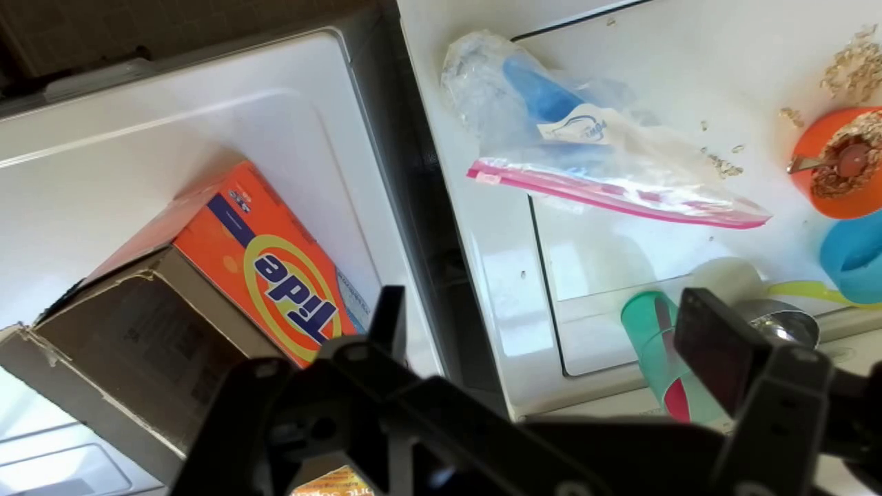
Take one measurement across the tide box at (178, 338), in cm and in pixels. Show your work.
Actual size ≈ 23.0 cm
Edges: (107, 397), (308, 233)
Size in the image = √((308 − 107)² + (397 − 233)²) = 259 px
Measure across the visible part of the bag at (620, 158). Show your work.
Actual size ≈ 29.6 cm
Edges: (447, 92), (770, 216)
Size in the image = √((770 − 447)² + (216 − 92)²) = 346 px
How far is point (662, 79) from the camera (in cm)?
49.6
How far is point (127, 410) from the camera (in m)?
0.370
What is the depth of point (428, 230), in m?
0.776
